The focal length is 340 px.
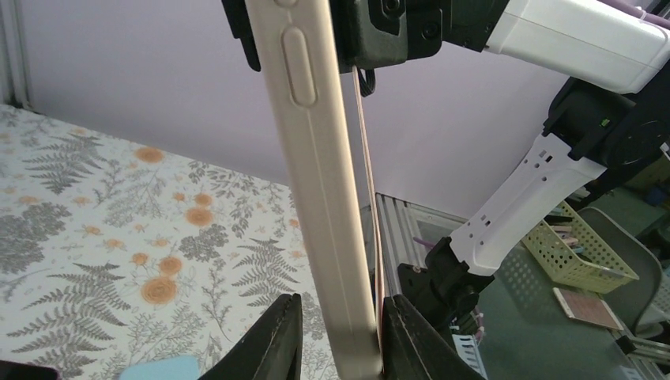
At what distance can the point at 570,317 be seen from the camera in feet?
2.319

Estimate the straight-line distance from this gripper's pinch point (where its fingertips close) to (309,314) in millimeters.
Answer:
424

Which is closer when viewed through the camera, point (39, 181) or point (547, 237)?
point (39, 181)

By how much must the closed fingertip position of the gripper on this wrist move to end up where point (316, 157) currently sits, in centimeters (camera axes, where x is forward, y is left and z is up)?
(-2.6, 0.6, 4.1)

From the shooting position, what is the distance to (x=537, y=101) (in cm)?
69.0

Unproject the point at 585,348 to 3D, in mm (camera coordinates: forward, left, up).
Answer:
(657, -485, -310)

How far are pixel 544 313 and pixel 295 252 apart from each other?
0.531 m

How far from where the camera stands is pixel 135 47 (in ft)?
1.948

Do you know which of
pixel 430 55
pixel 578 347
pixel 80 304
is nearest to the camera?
pixel 430 55

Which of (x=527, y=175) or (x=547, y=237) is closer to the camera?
(x=527, y=175)

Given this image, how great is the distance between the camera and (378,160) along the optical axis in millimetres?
757

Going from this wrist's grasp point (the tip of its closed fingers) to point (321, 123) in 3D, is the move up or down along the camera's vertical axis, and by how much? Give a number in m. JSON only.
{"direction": "up", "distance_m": 0.047}

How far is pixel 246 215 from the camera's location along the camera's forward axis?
1.962 feet

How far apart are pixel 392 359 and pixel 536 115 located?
0.771m

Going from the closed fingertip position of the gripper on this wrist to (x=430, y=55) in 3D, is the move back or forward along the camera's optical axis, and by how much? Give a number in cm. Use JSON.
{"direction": "forward", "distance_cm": 6.2}

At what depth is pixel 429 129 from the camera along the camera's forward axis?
719 mm

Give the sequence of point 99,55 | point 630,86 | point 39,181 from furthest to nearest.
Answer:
1. point 99,55
2. point 39,181
3. point 630,86

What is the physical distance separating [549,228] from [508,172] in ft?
0.558

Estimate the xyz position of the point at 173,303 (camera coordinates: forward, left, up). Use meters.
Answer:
(0.429, 0.206, -0.144)

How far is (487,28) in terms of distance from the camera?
235 millimetres

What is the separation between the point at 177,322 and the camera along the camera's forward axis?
41.2cm

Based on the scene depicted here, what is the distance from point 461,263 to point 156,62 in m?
0.608

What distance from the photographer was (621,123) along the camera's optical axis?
32.2cm

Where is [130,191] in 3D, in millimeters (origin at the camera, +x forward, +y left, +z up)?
(541, 328, -3)

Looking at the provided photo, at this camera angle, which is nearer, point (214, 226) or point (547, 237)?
point (214, 226)

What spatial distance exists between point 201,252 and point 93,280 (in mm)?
133

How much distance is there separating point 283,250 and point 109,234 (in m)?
0.249
